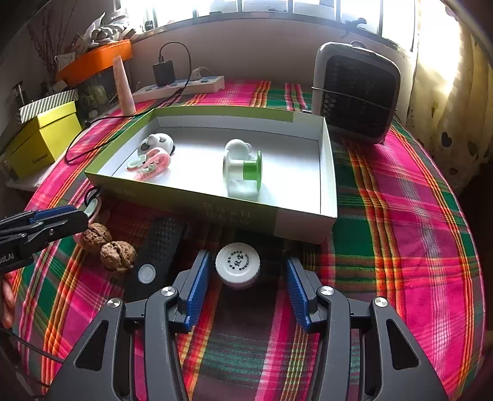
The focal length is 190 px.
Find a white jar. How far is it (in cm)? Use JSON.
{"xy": [238, 265], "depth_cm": 10.7}
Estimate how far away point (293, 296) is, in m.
0.089
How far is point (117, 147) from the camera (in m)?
0.188
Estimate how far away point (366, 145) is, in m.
0.218
